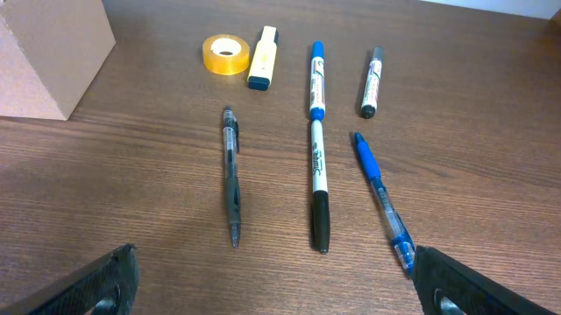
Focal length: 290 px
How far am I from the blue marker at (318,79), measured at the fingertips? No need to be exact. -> About 26 centimeters from the blue marker at (318,79).
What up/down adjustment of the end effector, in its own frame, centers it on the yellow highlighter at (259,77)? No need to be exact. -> Just 2 centimeters up.
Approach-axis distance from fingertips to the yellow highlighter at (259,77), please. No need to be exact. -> 25 centimeters forward.
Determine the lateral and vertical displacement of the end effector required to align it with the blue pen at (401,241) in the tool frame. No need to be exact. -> Shift 9 centimeters right and 8 centimeters down.
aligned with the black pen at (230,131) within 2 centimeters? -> no
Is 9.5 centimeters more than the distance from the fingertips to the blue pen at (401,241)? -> no
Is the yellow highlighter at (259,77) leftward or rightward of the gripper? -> The yellow highlighter at (259,77)? left.
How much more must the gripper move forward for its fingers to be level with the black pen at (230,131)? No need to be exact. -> Close to 18 centimeters.
